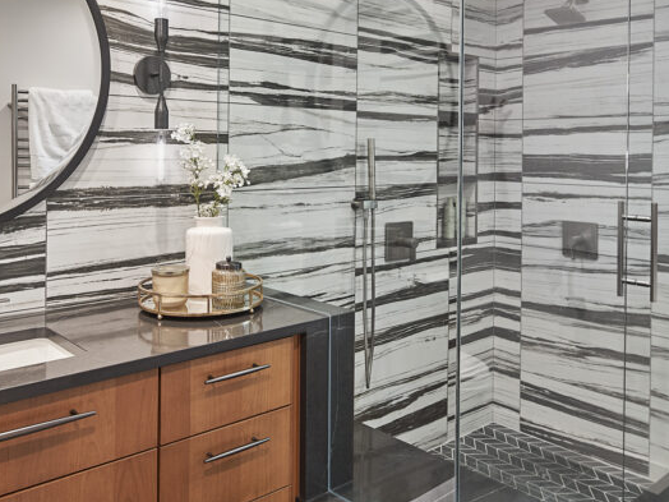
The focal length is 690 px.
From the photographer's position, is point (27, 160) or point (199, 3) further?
point (199, 3)

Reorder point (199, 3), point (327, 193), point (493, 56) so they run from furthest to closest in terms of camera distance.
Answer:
point (199, 3) > point (327, 193) > point (493, 56)

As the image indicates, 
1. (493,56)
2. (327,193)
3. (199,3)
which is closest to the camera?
(493,56)

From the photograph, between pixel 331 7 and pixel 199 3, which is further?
pixel 199 3

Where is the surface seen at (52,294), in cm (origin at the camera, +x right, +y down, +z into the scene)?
(-87, 13, 206)

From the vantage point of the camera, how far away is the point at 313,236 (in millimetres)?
2094

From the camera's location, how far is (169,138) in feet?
7.59

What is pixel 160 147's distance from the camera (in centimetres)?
230

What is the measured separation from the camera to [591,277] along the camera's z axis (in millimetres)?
2081

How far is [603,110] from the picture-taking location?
2.05m

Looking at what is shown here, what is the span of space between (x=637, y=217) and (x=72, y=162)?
1779mm

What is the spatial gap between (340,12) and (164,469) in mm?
1320

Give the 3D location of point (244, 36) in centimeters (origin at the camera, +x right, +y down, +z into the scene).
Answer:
(-31, -71, 233)

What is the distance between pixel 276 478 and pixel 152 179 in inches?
41.4

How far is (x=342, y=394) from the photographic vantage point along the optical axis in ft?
6.68

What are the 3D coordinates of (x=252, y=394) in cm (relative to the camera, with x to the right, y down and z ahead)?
(-23, 40, 188)

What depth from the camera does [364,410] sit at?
196 centimetres

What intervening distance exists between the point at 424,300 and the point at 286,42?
0.94m

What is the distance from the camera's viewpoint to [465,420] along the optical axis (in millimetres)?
1738

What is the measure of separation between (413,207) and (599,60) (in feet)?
2.44

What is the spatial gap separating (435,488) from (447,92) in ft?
3.20

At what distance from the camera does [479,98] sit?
5.49 ft
